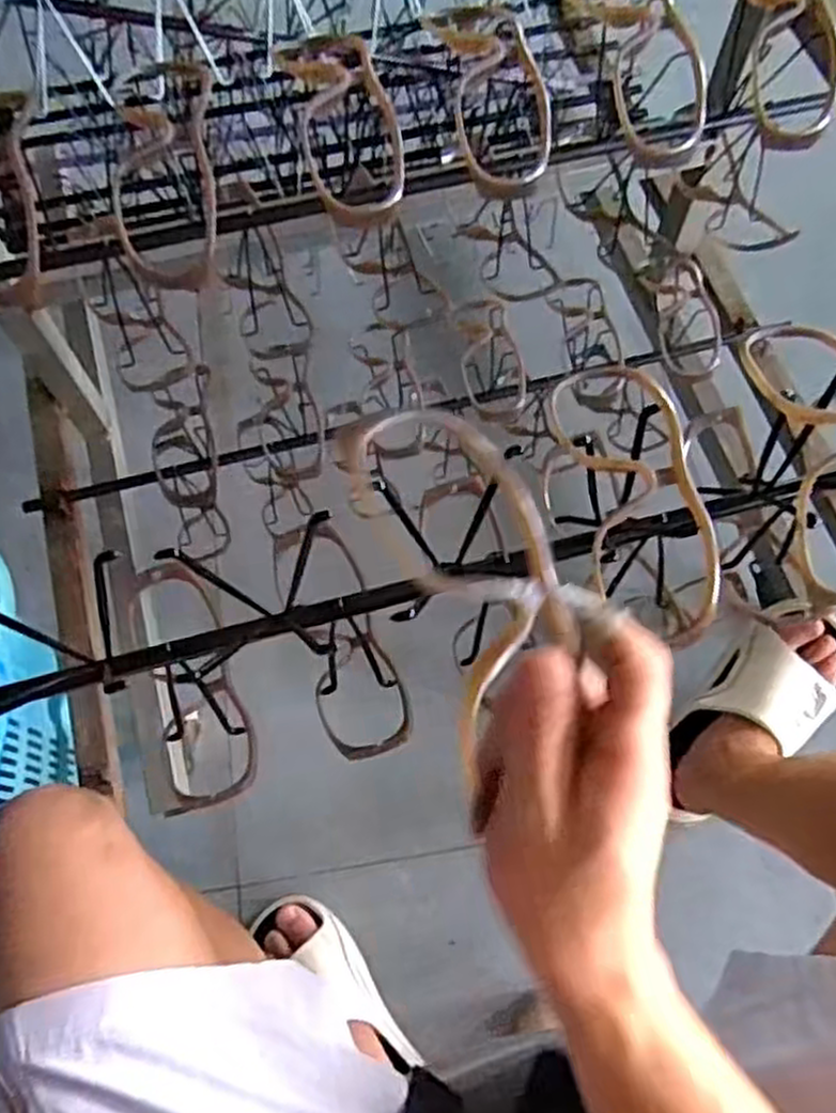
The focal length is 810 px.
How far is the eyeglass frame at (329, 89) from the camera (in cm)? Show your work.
Opposite edges: (320, 35), (376, 225)
True size ≈ 11.1 cm
Apparent size = √((376 − 320)² + (225 − 35)²) = 198 px
Depth = focal length × true size / apparent size = 810 × 11.1 / 198 = 45.4 cm
